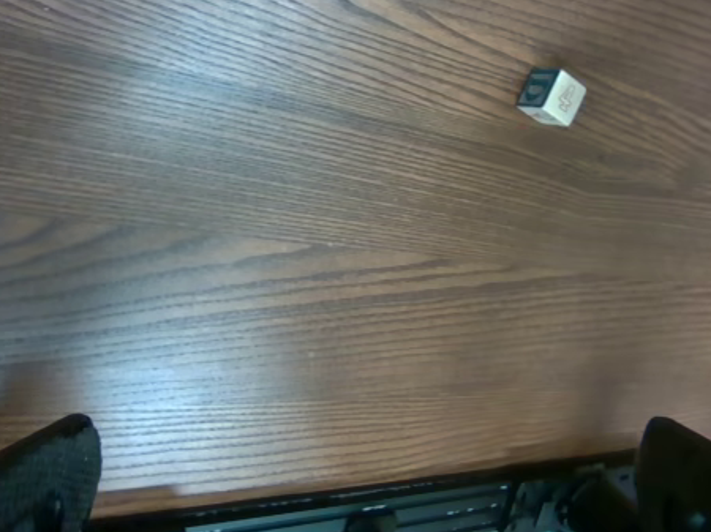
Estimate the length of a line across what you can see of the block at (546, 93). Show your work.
True size: about 4.2 cm
Edge pixels: (525, 83), (577, 109)
Apparent size = sqrt((577 - 525)^2 + (109 - 83)^2) = 58 px
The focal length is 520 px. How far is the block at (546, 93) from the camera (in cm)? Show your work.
Distance = focal length * true size / apparent size = 520 * 4.2 / 58 = 37.7 cm
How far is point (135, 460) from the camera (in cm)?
34.2
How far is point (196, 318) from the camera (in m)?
0.330
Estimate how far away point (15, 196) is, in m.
0.268
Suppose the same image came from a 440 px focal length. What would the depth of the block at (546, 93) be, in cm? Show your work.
Distance = focal length * true size / apparent size = 440 * 4.2 / 58 = 31.9 cm
